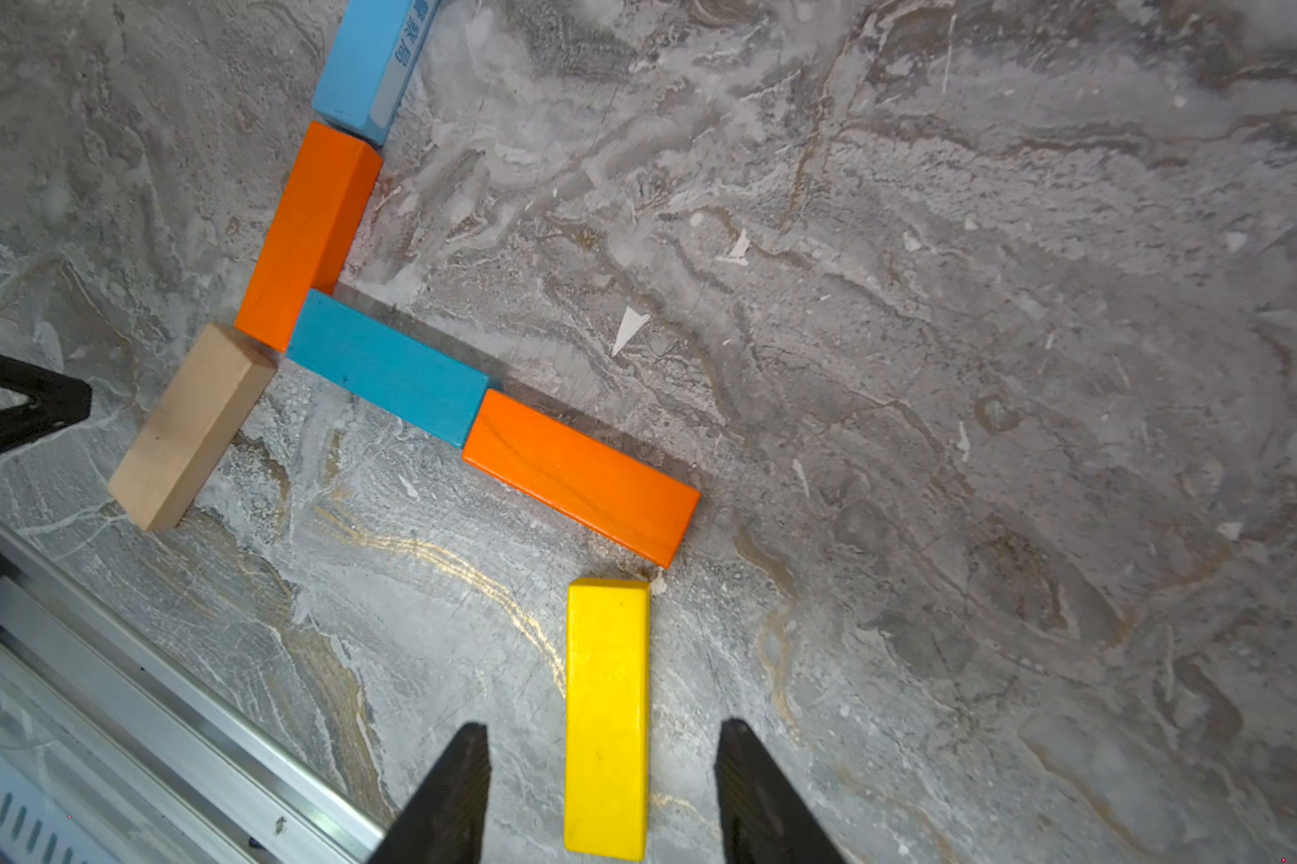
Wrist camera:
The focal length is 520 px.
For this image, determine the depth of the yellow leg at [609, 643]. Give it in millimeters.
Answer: 189 mm
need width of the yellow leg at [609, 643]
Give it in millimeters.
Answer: 31 mm
